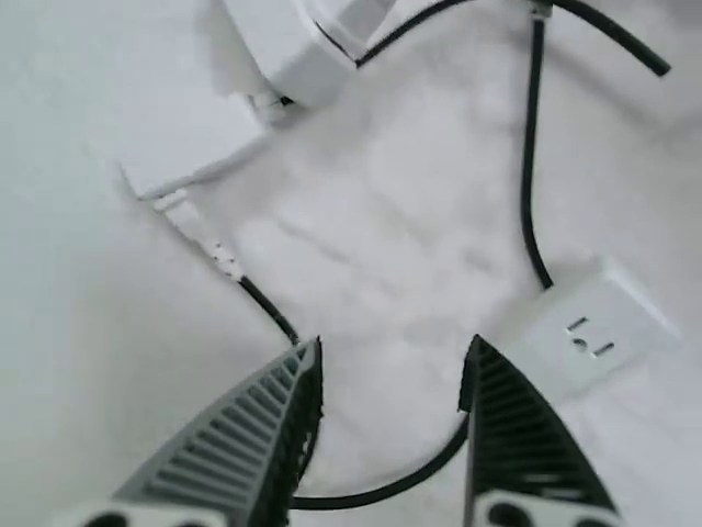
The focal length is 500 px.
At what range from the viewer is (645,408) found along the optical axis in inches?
7.08

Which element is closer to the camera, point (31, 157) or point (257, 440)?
point (257, 440)

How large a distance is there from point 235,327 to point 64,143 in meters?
0.086

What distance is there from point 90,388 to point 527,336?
0.171 metres

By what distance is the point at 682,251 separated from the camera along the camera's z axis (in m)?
0.162

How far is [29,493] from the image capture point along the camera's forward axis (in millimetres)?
228

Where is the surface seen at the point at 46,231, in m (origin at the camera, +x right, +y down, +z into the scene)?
(-0.106, -0.010, 0.182)

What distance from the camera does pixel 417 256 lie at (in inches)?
6.70

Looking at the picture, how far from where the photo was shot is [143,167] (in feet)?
0.517

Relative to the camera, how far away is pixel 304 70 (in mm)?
144

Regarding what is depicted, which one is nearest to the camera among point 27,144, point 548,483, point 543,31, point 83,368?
point 548,483

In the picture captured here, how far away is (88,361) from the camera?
19.9 centimetres

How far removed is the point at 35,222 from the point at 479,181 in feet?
0.514

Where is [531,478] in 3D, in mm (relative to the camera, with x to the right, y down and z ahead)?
(33, 37, 85)

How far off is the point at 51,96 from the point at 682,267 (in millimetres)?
214

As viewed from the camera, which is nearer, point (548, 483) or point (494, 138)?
point (548, 483)

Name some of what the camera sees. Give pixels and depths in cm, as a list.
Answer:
- outlet socket [586,336]: 17.2 cm
- thin black lead [383,493]: 20.3 cm
- loose plug [185,214]: 16.5 cm

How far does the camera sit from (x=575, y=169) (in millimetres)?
157
